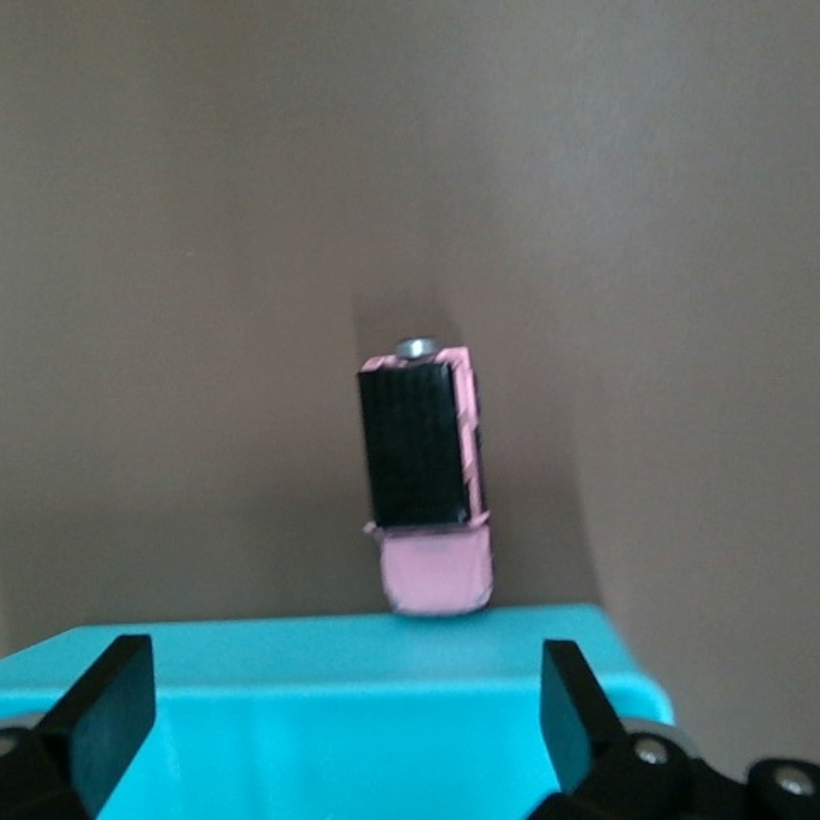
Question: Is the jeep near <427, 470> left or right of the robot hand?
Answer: right

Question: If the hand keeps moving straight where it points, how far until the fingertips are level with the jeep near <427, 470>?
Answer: approximately 0.118 meters

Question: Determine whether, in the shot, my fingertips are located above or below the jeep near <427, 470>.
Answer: below

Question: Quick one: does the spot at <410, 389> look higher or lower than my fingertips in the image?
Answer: higher

